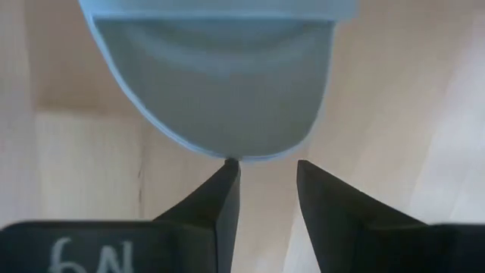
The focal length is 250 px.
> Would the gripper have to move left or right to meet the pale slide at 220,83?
left
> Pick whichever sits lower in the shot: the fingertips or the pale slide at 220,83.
the fingertips
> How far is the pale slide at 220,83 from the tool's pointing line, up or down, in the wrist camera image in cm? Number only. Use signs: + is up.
3.7
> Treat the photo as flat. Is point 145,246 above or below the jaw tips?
below
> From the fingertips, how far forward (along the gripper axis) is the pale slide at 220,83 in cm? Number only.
2.6
